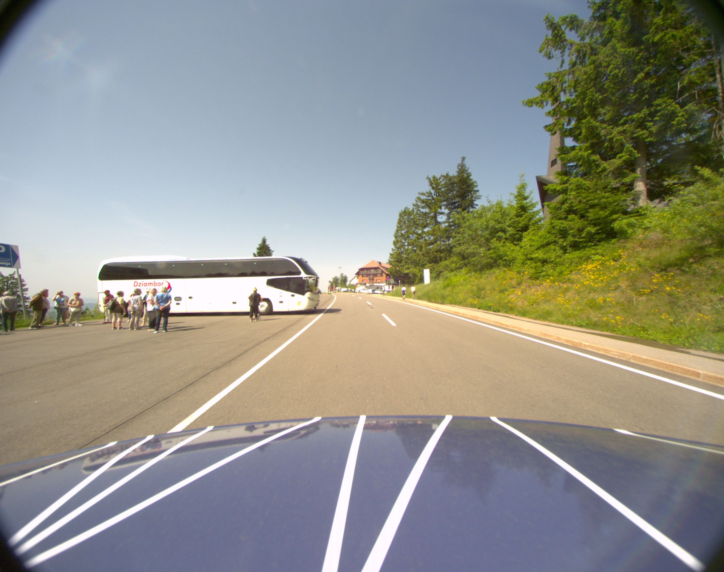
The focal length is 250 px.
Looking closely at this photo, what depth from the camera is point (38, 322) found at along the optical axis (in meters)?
11.2

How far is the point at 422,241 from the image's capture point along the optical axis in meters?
46.4

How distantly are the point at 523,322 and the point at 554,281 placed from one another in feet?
12.4

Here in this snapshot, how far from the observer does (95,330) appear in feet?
36.5

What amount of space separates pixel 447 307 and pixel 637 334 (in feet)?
35.6

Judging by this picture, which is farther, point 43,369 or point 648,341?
point 648,341

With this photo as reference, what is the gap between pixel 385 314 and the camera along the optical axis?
14.5 metres

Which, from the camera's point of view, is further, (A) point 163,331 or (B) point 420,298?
(B) point 420,298

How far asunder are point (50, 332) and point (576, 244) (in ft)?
82.4

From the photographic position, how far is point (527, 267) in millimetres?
15636

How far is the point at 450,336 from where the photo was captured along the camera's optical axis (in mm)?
8250

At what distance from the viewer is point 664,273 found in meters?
8.61

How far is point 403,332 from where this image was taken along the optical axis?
29.8ft

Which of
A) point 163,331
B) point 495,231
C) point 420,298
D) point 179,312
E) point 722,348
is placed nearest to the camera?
point 722,348

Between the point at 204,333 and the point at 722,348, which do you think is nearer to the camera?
the point at 722,348

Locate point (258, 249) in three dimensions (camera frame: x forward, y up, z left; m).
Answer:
(48.93, 7.61, 20.25)

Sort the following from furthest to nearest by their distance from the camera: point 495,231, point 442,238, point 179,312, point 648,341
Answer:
1. point 442,238
2. point 495,231
3. point 179,312
4. point 648,341

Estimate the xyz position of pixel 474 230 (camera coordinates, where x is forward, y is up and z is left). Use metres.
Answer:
(20.32, 4.67, -8.85)

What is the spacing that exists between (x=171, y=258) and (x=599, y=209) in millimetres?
22956

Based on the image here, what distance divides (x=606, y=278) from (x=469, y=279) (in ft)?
40.7

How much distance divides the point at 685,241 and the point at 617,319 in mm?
2905

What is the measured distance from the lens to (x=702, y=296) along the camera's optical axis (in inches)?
281

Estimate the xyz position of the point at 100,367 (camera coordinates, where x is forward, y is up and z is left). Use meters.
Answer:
(5.76, -1.78, 5.97)
